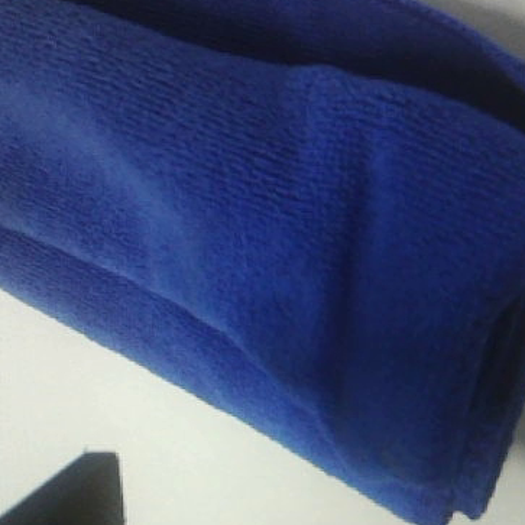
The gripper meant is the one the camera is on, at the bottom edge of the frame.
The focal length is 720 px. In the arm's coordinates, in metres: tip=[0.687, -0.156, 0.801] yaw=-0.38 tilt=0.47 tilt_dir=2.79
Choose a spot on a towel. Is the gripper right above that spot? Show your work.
Towel: pixel (304, 200)
Where the gripper would land: (434, 377)
Gap right in the picture ≈ -0.014 m
Gap up in the picture ≈ 0.046 m
Picture right, in the arm's axes = (cos(yaw), sin(yaw)) = (cos(-0.38), sin(-0.38)) = (0.929, -0.371)
Picture up, in the arm's axes = (-sin(yaw), cos(yaw)) = (0.371, 0.929)
Move = gap right · picture right + gap up · picture up = -0.014 · (0.929, -0.371) + 0.046 · (0.371, 0.929) = (0.004, 0.048) m
New position = tip + move = (0.687, -0.156) + (0.004, 0.048) = (0.691, -0.108) m
Length of the move = √(0.004² + 0.048²) = 0.048 m
Lined up (within 0.02 m)? 0.048 ≥ 0.02, so no
